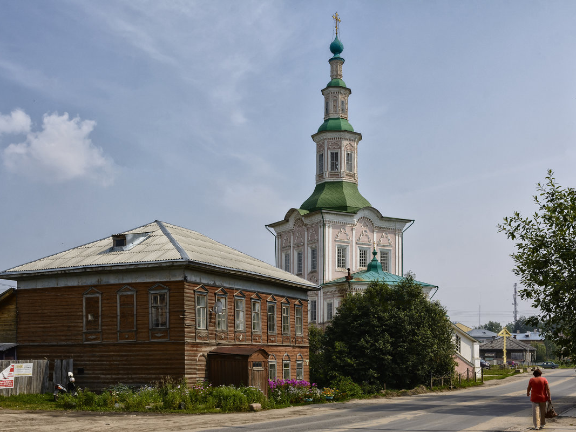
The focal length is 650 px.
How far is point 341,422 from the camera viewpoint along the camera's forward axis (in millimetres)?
19078

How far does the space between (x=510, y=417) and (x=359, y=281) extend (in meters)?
31.7

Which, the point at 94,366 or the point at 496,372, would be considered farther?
the point at 496,372

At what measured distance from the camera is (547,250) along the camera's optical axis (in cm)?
1500

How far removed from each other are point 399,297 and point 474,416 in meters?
17.7

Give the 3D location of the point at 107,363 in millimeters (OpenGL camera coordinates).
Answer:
(-7390, -6035, -26594)

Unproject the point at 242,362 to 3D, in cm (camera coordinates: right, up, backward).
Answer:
(-181, -582, -2590)

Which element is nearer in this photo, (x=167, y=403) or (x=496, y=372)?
(x=167, y=403)

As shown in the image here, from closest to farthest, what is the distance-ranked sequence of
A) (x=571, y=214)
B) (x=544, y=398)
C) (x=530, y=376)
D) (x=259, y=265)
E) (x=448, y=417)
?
(x=571, y=214), (x=544, y=398), (x=448, y=417), (x=259, y=265), (x=530, y=376)

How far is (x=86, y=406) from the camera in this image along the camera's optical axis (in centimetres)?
2286

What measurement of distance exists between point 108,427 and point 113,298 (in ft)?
32.8

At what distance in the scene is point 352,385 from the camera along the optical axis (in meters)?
32.9

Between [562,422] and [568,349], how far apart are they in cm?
754

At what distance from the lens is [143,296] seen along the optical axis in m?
26.6

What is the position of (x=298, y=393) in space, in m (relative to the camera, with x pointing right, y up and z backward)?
(0.46, -7.51, -27.47)

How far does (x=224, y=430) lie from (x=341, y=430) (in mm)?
3017

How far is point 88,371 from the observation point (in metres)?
26.8

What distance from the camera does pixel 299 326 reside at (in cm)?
3503

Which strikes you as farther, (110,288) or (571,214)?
(110,288)

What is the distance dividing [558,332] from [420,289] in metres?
25.9

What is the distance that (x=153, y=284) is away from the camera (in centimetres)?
2648

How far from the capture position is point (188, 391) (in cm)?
2395

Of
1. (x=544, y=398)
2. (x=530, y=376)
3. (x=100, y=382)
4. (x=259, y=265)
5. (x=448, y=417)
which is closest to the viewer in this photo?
(x=544, y=398)
